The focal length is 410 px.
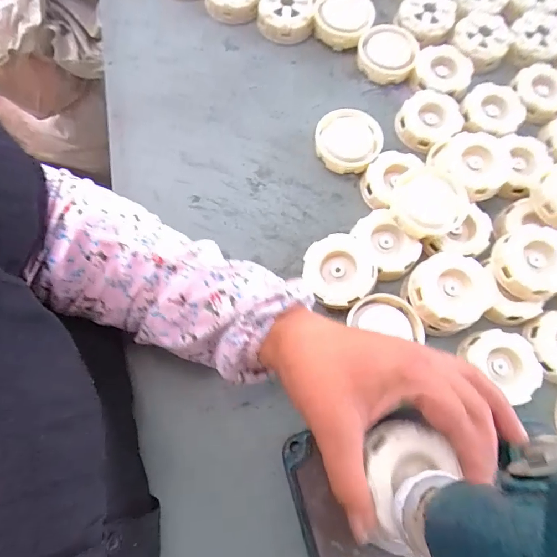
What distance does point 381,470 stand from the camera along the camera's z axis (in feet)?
0.784

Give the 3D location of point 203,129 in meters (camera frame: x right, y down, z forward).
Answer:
(-0.075, -0.149, 0.408)

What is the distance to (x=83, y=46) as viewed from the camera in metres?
0.554

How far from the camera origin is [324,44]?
446 mm

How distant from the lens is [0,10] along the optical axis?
503 mm

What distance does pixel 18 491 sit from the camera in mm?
173

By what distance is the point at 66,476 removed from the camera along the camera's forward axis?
19.4cm

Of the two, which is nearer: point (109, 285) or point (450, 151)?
point (109, 285)

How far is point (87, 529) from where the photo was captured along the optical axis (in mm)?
202

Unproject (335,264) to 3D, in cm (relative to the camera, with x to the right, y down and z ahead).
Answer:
(4.8, -1.2, 34.9)

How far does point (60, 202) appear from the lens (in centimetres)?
27.4

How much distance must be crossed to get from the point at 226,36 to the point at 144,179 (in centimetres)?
19.2

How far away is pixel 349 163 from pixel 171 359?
0.241 metres

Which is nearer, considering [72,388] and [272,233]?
[72,388]

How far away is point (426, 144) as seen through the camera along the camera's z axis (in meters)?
0.409

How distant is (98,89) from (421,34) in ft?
1.522

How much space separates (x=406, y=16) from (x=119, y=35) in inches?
12.34

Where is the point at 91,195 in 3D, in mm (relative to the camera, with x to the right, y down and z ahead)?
(-131, -58, 287)

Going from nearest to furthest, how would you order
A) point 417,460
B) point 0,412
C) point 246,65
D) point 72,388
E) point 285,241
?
point 0,412 < point 72,388 < point 417,460 < point 285,241 < point 246,65

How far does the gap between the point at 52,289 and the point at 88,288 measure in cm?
2.8

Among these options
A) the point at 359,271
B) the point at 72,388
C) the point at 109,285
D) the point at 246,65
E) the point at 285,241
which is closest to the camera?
the point at 72,388

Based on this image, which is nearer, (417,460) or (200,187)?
(417,460)

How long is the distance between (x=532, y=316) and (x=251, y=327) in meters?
0.256
